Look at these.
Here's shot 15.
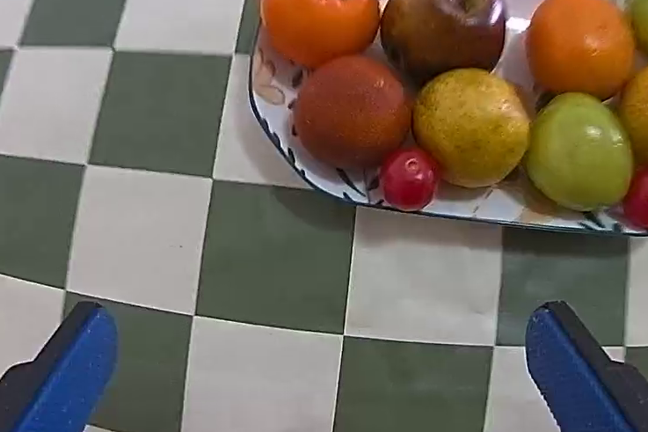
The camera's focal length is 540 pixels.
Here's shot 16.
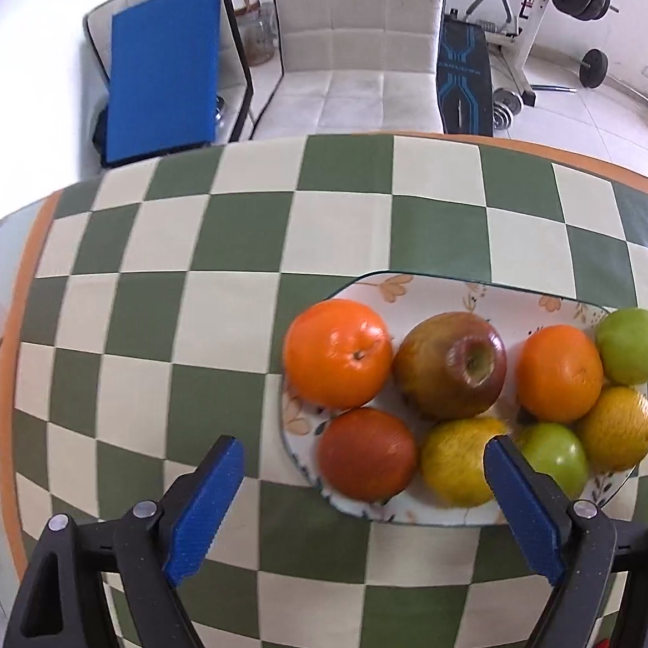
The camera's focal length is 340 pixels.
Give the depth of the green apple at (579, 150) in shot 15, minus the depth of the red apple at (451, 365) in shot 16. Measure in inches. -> 2.6 in
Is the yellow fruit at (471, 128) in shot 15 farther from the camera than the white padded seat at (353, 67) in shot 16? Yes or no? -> No
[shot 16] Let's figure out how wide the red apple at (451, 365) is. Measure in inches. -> Around 2.5 in
